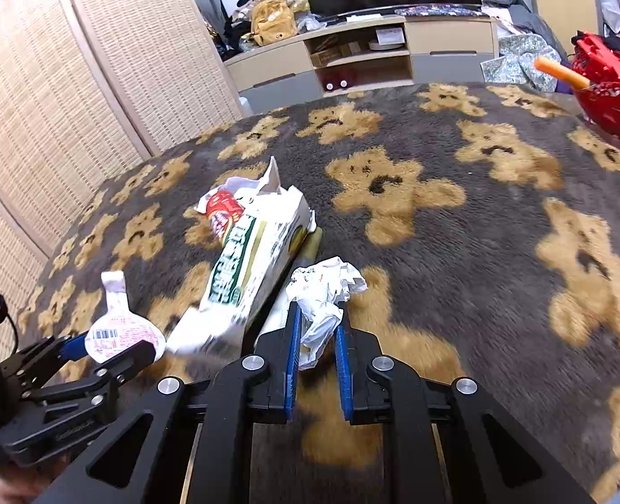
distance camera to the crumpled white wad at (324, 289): 0.13 metres
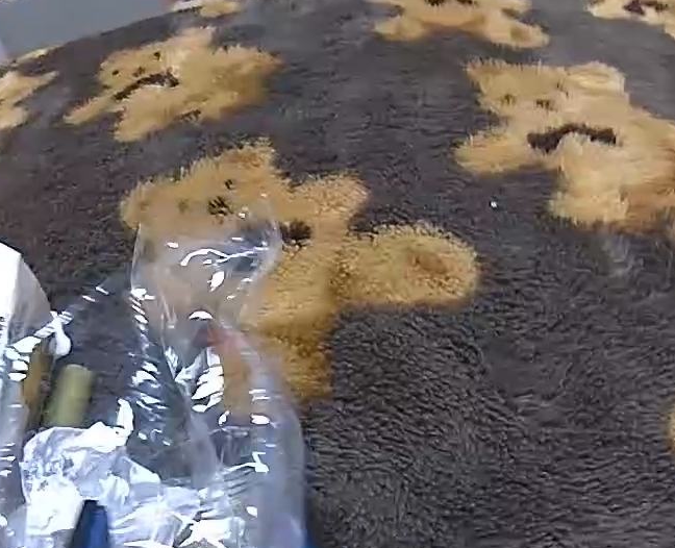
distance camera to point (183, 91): 0.31 metres
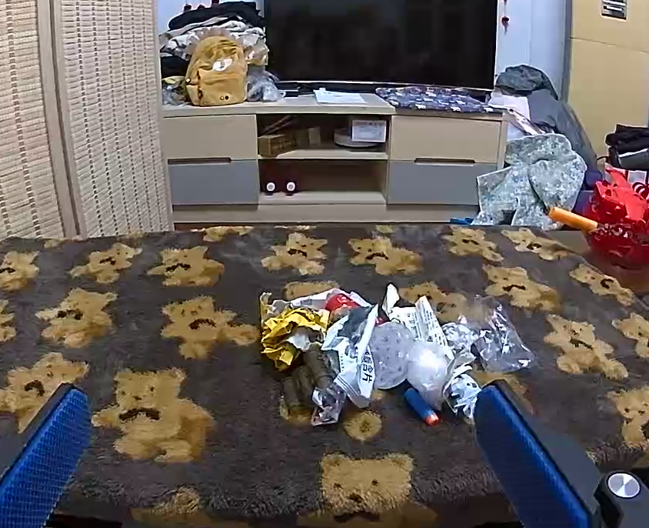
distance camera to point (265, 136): 1.77 metres
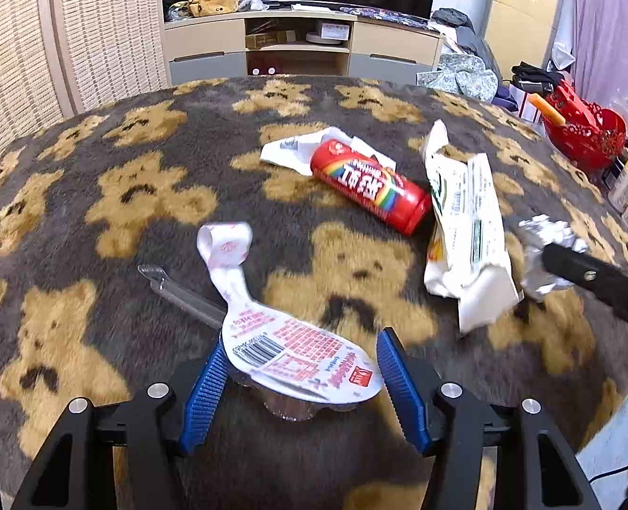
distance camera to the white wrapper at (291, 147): 0.23 metres
